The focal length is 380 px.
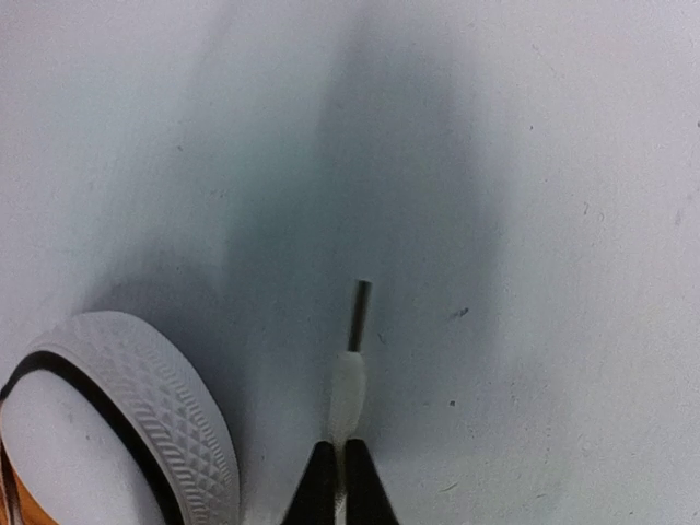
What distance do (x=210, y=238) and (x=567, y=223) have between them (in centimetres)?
10.1

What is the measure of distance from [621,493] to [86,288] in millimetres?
192

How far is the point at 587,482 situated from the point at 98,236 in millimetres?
177

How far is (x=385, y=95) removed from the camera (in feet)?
0.328

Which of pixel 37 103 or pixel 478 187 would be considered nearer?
pixel 478 187

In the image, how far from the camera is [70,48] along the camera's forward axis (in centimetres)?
12.0

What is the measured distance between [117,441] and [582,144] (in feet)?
0.455

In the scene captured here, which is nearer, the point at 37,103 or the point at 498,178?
the point at 498,178

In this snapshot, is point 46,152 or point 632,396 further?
point 46,152

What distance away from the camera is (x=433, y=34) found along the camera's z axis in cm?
9.9

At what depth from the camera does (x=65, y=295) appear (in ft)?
0.364

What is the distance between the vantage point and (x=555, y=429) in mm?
88

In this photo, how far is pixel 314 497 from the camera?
67mm

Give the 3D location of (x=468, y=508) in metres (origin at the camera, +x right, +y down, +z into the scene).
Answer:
(0.037, 0.071, 0.090)

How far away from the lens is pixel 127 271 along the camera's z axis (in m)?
0.107

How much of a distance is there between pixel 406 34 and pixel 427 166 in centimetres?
4.4

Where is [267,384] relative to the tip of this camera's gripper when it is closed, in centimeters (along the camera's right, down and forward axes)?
(-2.3, -1.8, 0.6)

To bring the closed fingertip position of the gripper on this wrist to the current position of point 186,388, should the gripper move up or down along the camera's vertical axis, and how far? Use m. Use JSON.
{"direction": "up", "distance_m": 0.021}

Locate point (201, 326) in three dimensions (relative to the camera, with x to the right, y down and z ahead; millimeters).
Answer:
(-41, 18, 103)

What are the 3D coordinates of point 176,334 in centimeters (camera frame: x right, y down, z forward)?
(-4.9, 2.1, 10.4)

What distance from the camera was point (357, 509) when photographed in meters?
0.063

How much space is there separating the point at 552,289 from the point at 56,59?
21.6 centimetres

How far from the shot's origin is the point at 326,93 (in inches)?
4.02

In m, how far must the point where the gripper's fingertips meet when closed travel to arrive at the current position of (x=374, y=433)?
0.008

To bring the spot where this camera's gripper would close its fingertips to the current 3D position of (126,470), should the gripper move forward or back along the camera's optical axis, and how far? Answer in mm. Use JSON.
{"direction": "back", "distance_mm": 34}
